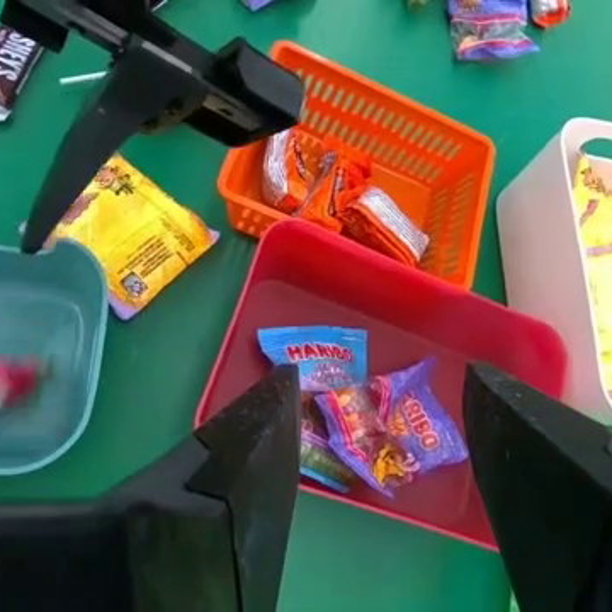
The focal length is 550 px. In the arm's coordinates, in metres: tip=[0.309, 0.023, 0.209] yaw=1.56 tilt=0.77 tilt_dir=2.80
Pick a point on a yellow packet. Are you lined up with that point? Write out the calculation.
Yellow packet: pixel (141, 232)
Going straight down, the gripper lands at: (228, 470)
Offset right in the picture ≈ -0.059 m
Offset up in the picture ≈ 0.125 m
Picture right, in the arm's axes = (cos(yaw), sin(yaw)) = (cos(1.56), sin(1.56)) = (0.011, 1.000)
Picture up, in the arm's axes = (-sin(yaw), cos(yaw)) = (-1.000, 0.011)
Move = offset right · picture right + offset up · picture up = -0.059 · (0.011, 1.000) + 0.125 · (-1.000, 0.011) = (-0.126, -0.058) m
Goal = tip + move = (0.309, 0.023) + (-0.126, -0.058) = (0.183, -0.035) m
Length of the move = √((-0.126)² + (-0.058)²) = 0.139 m
Lined up (within 0.02 m)? 0.139 ≥ 0.02, so no
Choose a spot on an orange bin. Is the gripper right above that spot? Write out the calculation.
Orange bin: pixel (432, 153)
Going straight down, the gripper lands at: (228, 470)
Offset right in the picture ≈ 0.117 m
Offset up in the picture ≈ 0.203 m
Picture right, in the arm's axes = (cos(yaw), sin(yaw)) = (cos(1.56), sin(1.56)) = (0.011, 1.000)
Picture up, in the arm's axes = (-sin(yaw), cos(yaw)) = (-1.000, 0.011)
Move = offset right · picture right + offset up · picture up = 0.117 · (0.011, 1.000) + 0.203 · (-1.000, 0.011) = (-0.202, 0.119) m
Goal = tip + move = (0.309, 0.023) + (-0.202, 0.119) = (0.107, 0.142) m
Length of the move = √((-0.202)² + 0.119²) = 0.234 m
Lined up (within 0.02 m)? 0.234 ≥ 0.02, so no
